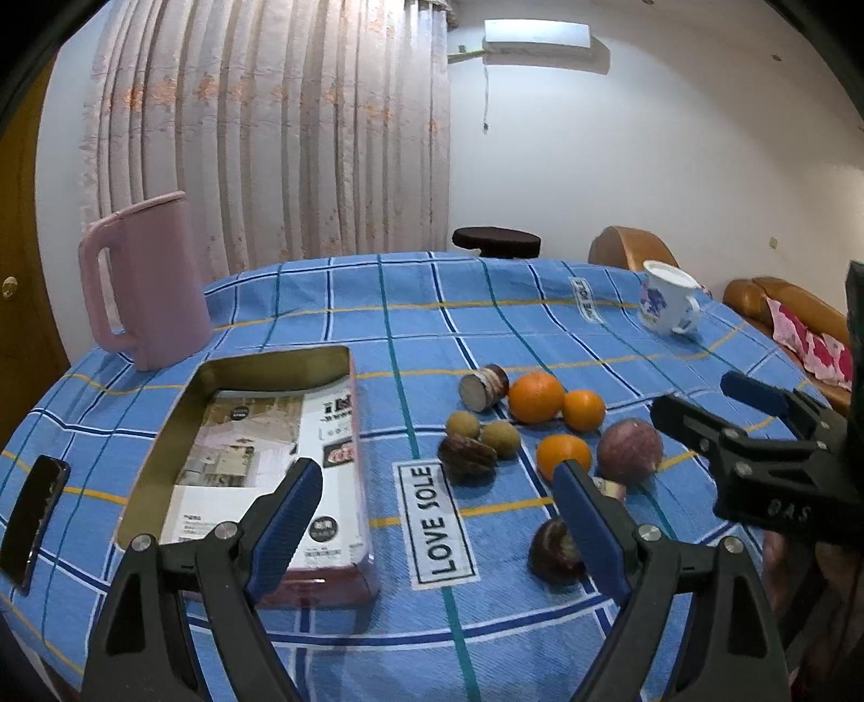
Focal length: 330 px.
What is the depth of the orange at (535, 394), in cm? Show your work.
Actual size ≈ 4.1 cm
Edge pixels: (532, 372), (541, 422)
Size in pixels = √((541 − 532)² + (422 − 372)²) = 51 px
Distance = focal length × actual size ÷ size in pixels = 330 × 4.1 ÷ 51 = 26.5 cm
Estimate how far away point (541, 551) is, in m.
0.152
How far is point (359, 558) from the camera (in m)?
0.122
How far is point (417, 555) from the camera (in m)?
0.168
